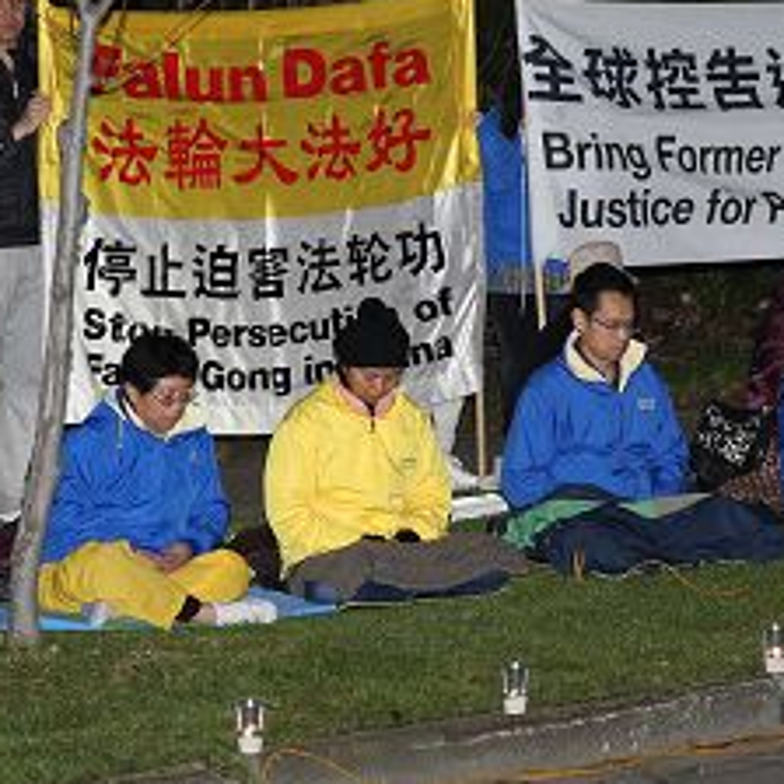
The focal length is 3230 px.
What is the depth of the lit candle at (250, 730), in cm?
867.2
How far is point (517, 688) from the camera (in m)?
9.305
